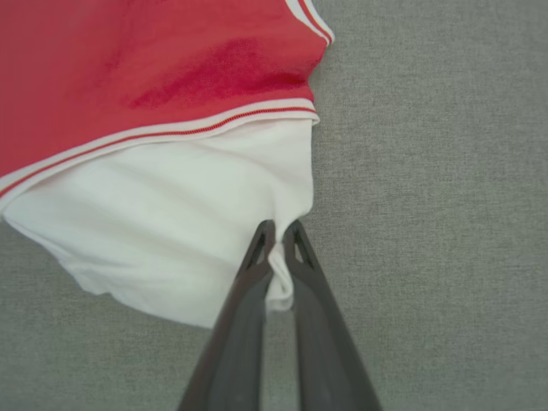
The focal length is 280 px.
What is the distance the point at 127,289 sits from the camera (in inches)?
4.94

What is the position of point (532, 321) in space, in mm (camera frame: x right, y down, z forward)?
(144, 64, 153)

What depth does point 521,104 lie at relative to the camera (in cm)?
17.3

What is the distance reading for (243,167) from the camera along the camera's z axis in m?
0.134

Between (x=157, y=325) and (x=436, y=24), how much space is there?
24.9 cm

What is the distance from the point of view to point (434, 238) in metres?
0.158

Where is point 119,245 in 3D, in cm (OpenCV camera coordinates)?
(-6.9, 1.8, 12.5)

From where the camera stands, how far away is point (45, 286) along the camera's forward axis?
0.149 meters

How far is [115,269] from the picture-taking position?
12.4 centimetres

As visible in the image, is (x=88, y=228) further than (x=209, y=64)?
No

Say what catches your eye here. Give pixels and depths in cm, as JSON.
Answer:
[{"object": "white sleeve", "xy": [178, 229], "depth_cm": 12.5}]

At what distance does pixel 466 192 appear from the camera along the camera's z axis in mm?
163

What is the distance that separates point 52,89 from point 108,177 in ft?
0.220

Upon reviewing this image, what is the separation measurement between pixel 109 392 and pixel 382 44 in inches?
10.12

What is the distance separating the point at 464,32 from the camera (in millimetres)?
179

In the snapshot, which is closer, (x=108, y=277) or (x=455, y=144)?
(x=108, y=277)

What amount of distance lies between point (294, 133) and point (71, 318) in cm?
15.6

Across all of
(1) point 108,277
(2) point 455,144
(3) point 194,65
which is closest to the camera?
(1) point 108,277
